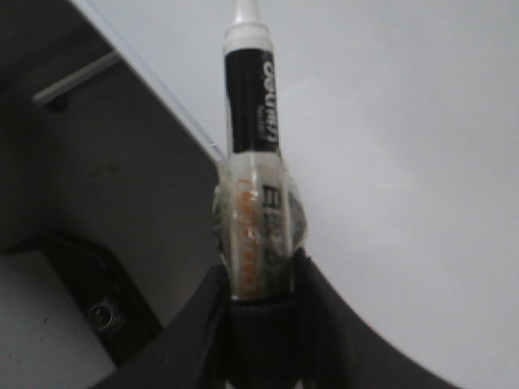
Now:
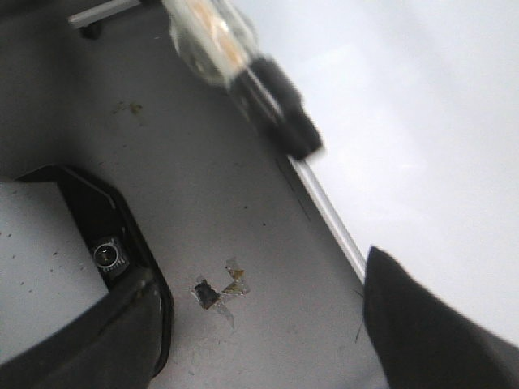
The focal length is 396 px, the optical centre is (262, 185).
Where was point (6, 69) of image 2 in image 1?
out of view
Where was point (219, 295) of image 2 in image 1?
hidden
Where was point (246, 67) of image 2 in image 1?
moved
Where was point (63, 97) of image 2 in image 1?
[43, 168]
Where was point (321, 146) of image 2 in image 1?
moved
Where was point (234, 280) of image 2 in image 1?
hidden
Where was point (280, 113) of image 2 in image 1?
moved
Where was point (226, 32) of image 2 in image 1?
moved
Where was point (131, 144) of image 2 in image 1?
[115, 202]
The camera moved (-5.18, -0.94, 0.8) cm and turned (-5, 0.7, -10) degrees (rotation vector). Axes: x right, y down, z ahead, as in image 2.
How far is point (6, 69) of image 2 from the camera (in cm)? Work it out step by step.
Match in image 1: out of view, so can't triangulate
Estimated depth ≈ 94.0 cm
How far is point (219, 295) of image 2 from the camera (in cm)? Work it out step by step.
Match in image 1: hidden, so can't triangulate
Estimated depth ≈ 93.1 cm
